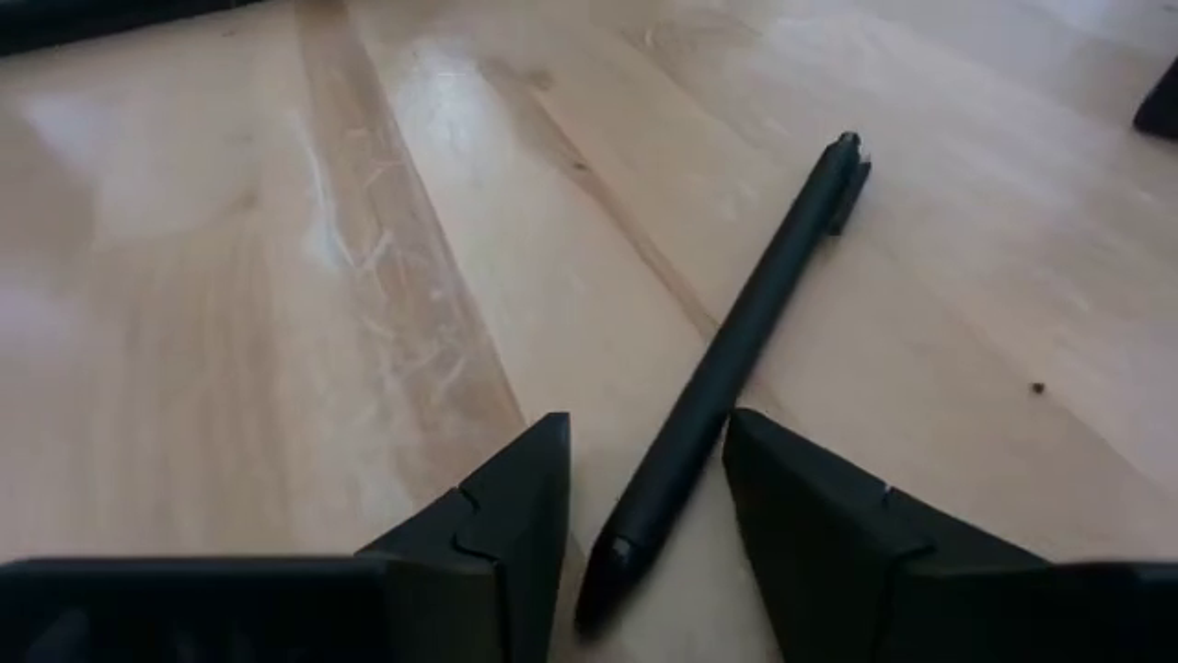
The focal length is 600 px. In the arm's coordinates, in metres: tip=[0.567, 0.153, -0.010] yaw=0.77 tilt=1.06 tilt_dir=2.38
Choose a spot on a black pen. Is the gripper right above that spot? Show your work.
Black pen: at (739, 350)
Going straight down, the gripper lands at: (649, 436)
Offset right in the picture ≈ 0.016 m
Offset up in the picture ≈ 0.011 m
Picture right, in the arm's axes = (cos(yaw), sin(yaw)) = (cos(0.77), sin(0.77)) = (0.718, 0.696)
Picture up, in the arm's axes = (-sin(yaw), cos(yaw)) = (-0.696, 0.718)
Move = offset right × picture right + offset up × picture up = 0.016 × (0.718, 0.696) + 0.011 × (-0.696, 0.718) = (0.004, 0.019) m
Goal = tip + move = (0.567, 0.153) + (0.004, 0.019) = (0.571, 0.172) m
Distance to move = √(0.004² + 0.019²) = 0.019 m
Lined up (within 0.02 m)? 0.019 < 0.02, so yes
